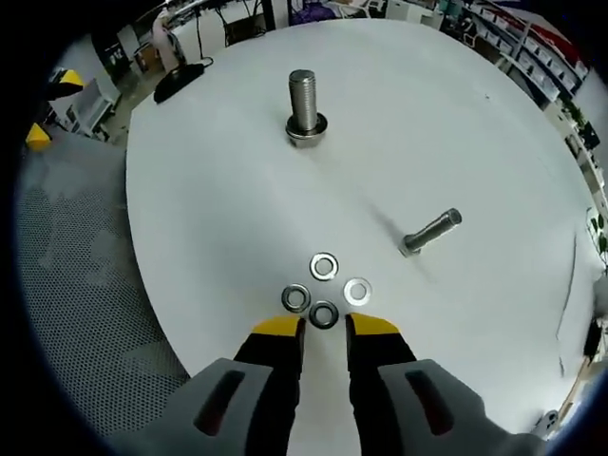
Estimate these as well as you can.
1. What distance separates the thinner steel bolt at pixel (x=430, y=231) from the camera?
Around 10.2 centimetres
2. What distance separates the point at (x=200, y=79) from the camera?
Around 23.7 centimetres
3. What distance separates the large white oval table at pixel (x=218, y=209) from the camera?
Around 15.0 centimetres
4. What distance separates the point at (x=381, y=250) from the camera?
Around 13.7 centimetres
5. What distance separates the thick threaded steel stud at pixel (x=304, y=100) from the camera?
Around 12.5 centimetres
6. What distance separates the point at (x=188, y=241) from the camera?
Around 14.1 centimetres
